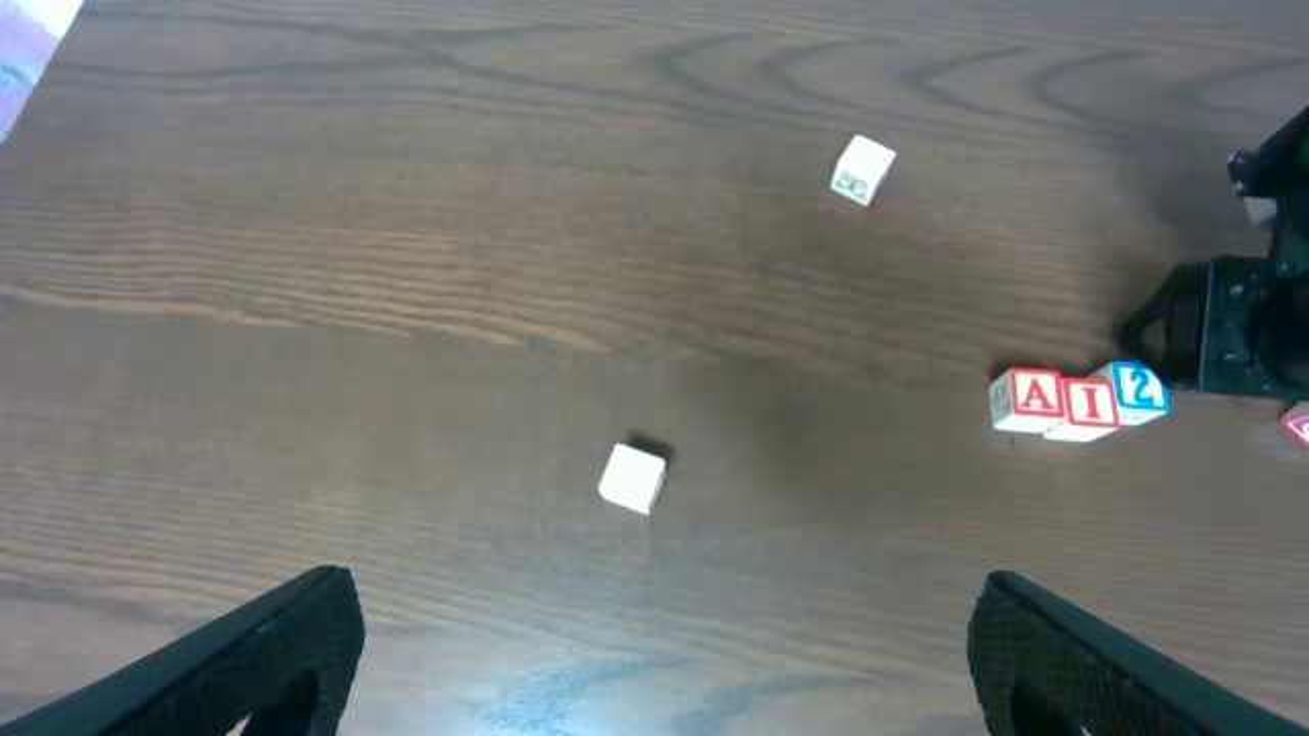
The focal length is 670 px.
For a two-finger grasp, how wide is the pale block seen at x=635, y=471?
32 mm
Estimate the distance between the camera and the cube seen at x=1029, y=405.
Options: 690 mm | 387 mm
387 mm
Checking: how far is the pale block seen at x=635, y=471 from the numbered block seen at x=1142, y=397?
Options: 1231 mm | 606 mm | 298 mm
298 mm
